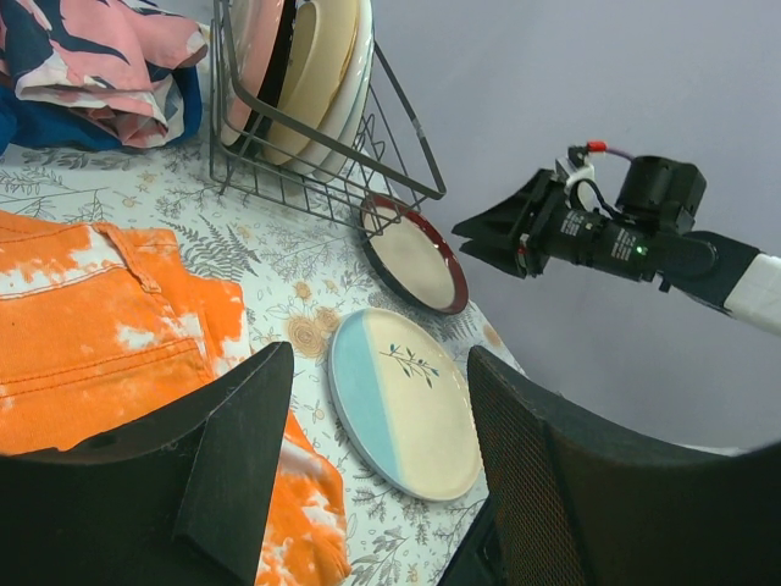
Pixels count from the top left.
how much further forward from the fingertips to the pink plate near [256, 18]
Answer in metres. 0.351 m
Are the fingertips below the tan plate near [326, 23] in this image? yes
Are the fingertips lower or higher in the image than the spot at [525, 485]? higher
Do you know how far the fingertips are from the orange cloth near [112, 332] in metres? 0.202 m
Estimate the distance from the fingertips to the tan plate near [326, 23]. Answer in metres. 0.420 m
